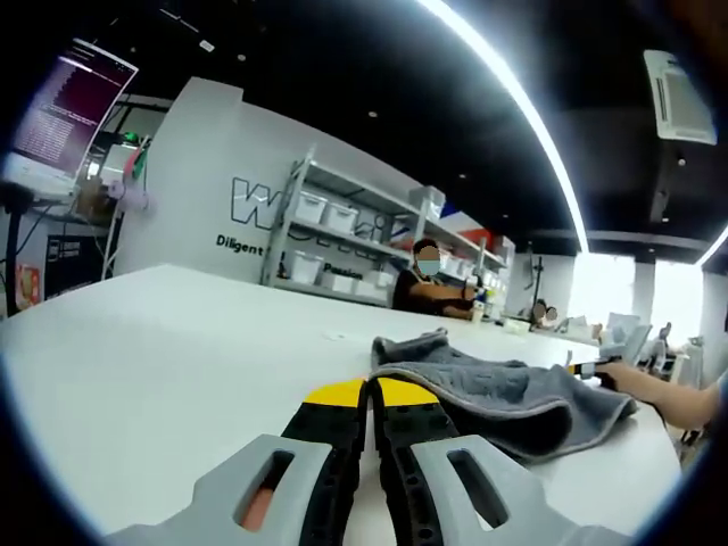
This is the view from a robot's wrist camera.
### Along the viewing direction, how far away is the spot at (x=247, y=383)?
Around 19 centimeters

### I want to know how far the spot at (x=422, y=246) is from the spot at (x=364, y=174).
Around 163 centimeters

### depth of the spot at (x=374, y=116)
Around 227 centimeters

